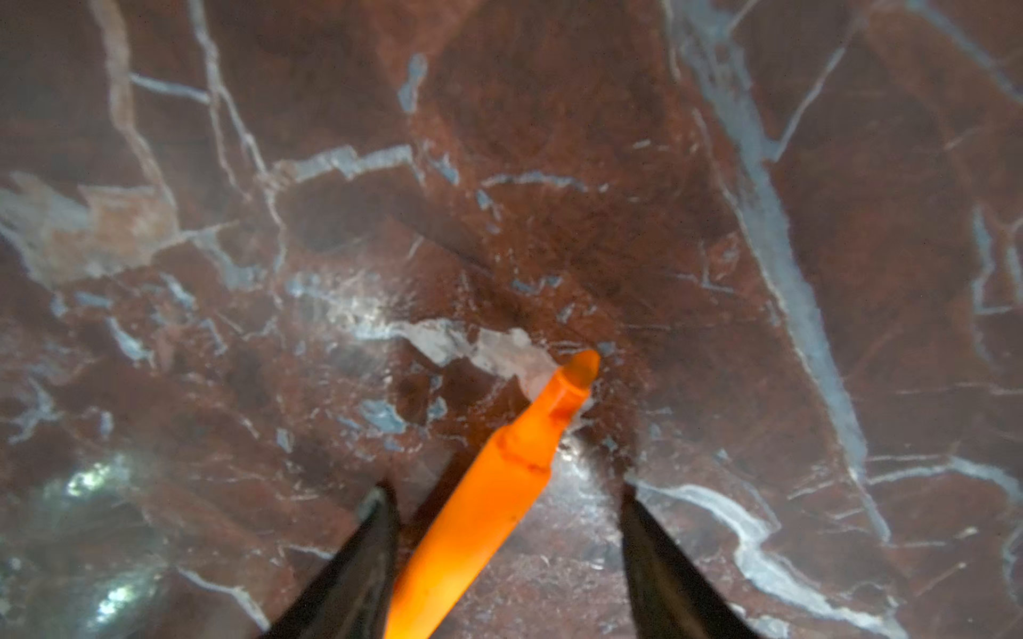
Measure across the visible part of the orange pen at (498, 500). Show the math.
Physical size ≈ 1.6 cm
Edge pixels: (463, 477), (523, 517)
Size in pixels = sqrt((523 - 463)^2 + (517 - 477)^2) = 72 px
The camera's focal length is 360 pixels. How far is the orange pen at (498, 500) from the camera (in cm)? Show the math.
Distance from the camera = focal length * physical size / size in pixels = 360 * 1.6 / 72 = 8.0 cm
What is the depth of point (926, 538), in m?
0.098
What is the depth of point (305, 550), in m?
0.101
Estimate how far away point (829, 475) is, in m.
0.090
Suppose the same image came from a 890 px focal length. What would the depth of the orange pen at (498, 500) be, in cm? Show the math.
Distance from the camera = focal length * physical size / size in pixels = 890 * 1.6 / 72 = 19.8 cm
